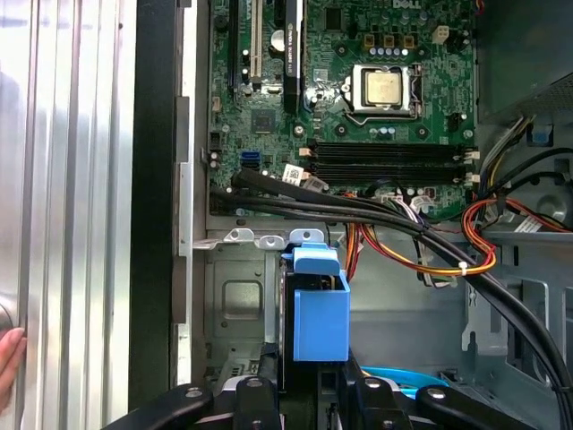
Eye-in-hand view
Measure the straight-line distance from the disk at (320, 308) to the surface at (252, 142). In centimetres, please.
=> 22.5 cm
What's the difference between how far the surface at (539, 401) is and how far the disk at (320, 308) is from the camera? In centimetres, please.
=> 12.4 cm
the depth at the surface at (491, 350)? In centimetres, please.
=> 27.8 cm
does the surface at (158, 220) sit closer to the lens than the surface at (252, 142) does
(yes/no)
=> yes
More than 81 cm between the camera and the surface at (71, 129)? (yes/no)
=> no
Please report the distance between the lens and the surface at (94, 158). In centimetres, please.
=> 33.4 cm
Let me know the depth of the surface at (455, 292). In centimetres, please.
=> 33.8 cm
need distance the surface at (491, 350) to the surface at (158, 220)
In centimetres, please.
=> 27.0 cm
